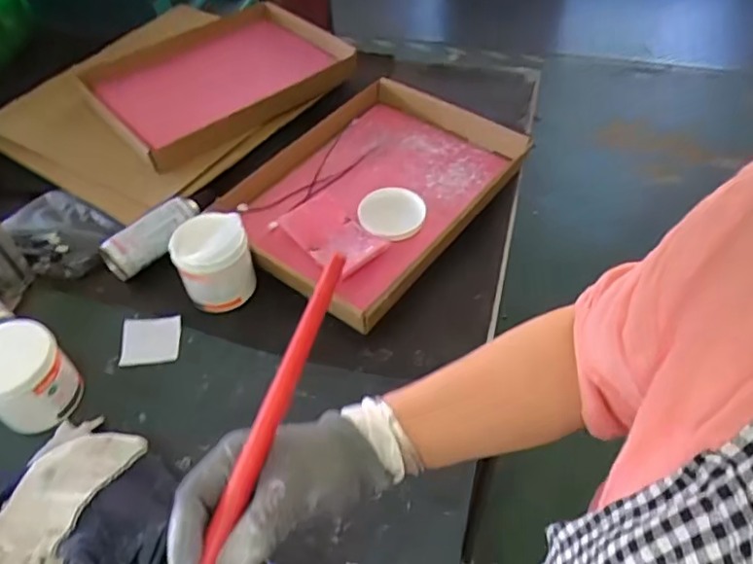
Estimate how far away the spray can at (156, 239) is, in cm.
84.2
